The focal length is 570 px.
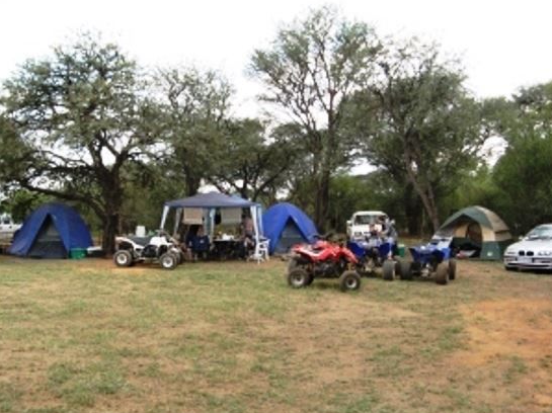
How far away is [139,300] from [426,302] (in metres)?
4.76

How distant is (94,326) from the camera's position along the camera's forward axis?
23.8ft

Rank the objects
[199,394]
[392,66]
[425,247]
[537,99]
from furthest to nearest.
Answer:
[537,99]
[392,66]
[425,247]
[199,394]

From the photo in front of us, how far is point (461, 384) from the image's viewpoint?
17.1ft

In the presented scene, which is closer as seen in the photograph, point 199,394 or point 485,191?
point 199,394

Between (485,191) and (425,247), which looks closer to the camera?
(425,247)

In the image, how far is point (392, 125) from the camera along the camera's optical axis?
23724 mm

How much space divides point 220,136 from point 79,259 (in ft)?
20.2

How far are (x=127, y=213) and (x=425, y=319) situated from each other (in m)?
18.4

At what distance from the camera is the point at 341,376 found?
5402mm

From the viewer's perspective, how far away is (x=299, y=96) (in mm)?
25051

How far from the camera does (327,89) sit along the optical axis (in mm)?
24496

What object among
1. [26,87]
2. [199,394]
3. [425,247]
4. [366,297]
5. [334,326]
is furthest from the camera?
[26,87]

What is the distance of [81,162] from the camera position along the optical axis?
1764 centimetres

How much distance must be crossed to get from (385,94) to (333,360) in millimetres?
18851

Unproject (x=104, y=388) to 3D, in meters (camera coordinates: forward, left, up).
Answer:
(4.81, 1.45, -1.54)

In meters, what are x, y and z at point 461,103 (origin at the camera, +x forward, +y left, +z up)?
(22.79, -7.25, 4.02)

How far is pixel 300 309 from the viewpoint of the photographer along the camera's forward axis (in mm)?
8783

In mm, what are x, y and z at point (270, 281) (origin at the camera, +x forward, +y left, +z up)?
(11786, 105, -1551)

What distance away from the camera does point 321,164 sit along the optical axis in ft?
80.9

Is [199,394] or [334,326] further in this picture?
[334,326]

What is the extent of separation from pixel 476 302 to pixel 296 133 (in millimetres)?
17441

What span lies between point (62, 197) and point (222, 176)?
399 inches
